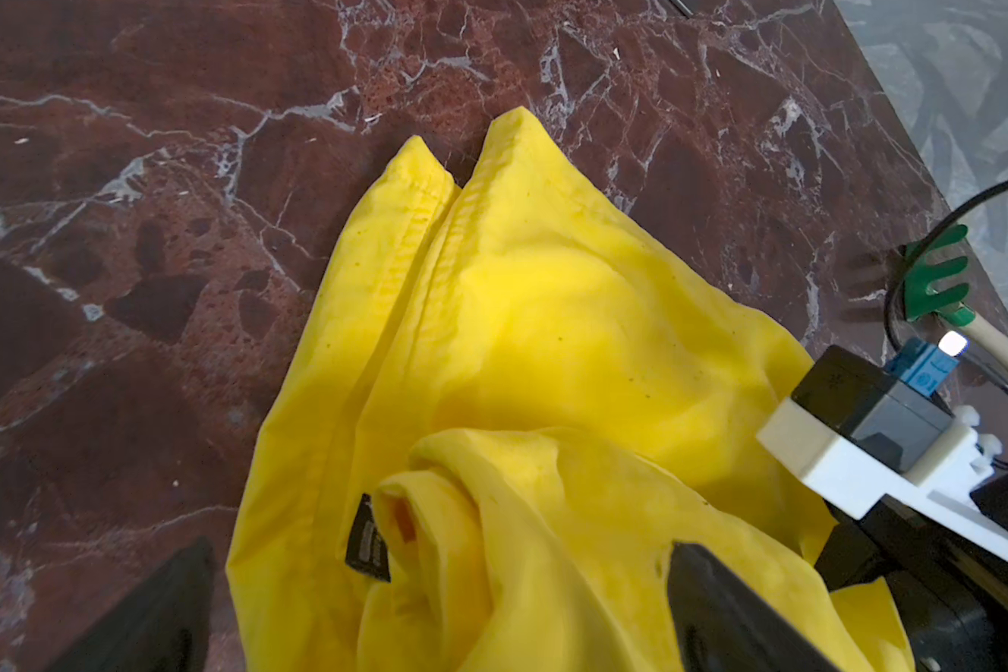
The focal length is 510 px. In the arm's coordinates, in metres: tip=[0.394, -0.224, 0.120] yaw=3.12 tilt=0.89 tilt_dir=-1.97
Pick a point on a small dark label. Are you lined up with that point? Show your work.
Small dark label: pixel (366, 556)
Where the gripper would land if it went straight down: (323, 529)
Offset right in the picture ≈ 0.011 m
Offset up in the picture ≈ -0.008 m
Picture right, in the arm's axes = (cos(yaw), sin(yaw)) = (cos(3.12), sin(3.12)) = (-1.000, 0.022)
Picture up, in the arm's axes = (-sin(yaw), cos(yaw)) = (-0.022, -1.000)
Move = offset right · picture right + offset up · picture up = 0.011 · (-1.000, 0.022) + (-0.008) · (-0.022, -1.000) = (-0.011, 0.008) m
Goal = tip + move = (0.394, -0.224) + (-0.011, 0.008) = (0.383, -0.216) m
Distance to move = √((-0.011)² + 0.008²) = 0.014 m
Lined up (within 0.02 m)? 0.014 < 0.02, so yes
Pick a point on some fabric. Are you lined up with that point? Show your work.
Fabric: pixel (528, 386)
Where the gripper would land if it went straight down: (323, 529)
Offset right in the picture ≈ 0.086 m
Offset up in the picture ≈ 0.050 m
Picture right, in the arm's axes = (cos(yaw), sin(yaw)) = (cos(3.12), sin(3.12)) = (-1.000, 0.022)
Picture up, in the arm's axes = (-sin(yaw), cos(yaw)) = (-0.022, -1.000)
Move = offset right · picture right + offset up · picture up = 0.086 · (-1.000, 0.022) + 0.050 · (-0.022, -1.000) = (-0.087, -0.048) m
Goal = tip + move = (0.394, -0.224) + (-0.087, -0.048) = (0.307, -0.272) m
Distance to move = √((-0.087)² + (-0.048)²) = 0.099 m
Lined up (within 0.02 m)? 0.099 ≥ 0.02, so no
